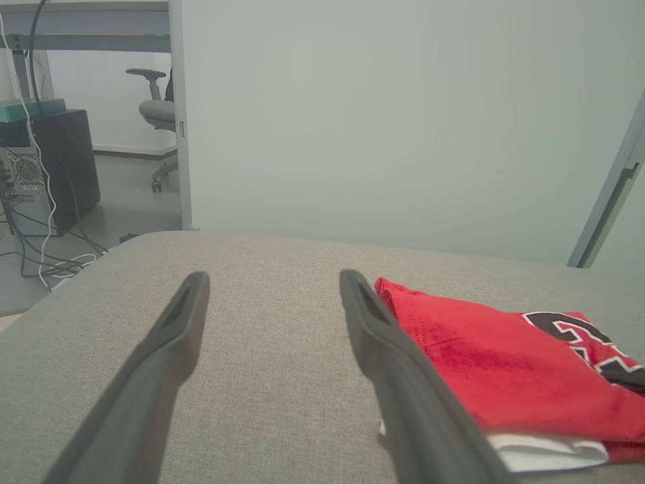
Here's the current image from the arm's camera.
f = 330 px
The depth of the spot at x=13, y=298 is 91.0 centimeters.
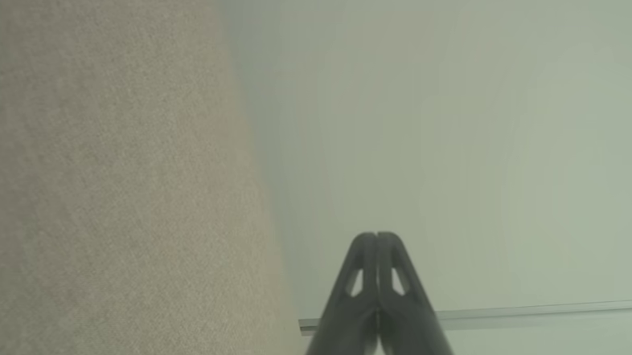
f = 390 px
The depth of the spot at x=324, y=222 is 83.9 centimeters.
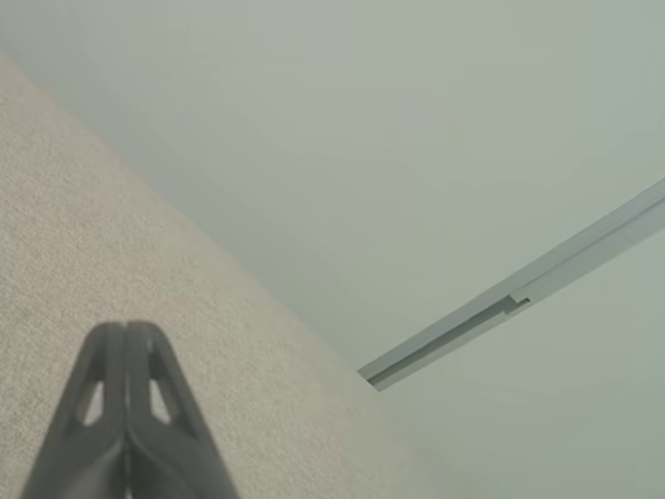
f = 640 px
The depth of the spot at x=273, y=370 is 41.9 centimeters.
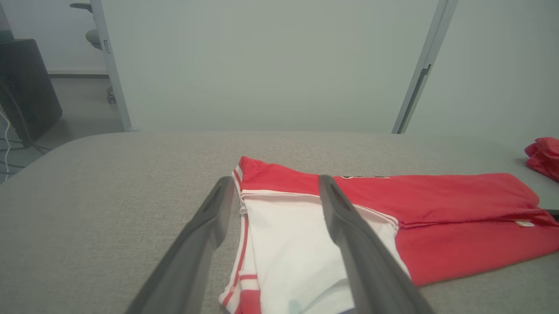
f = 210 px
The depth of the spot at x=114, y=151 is 33.6 centimeters.
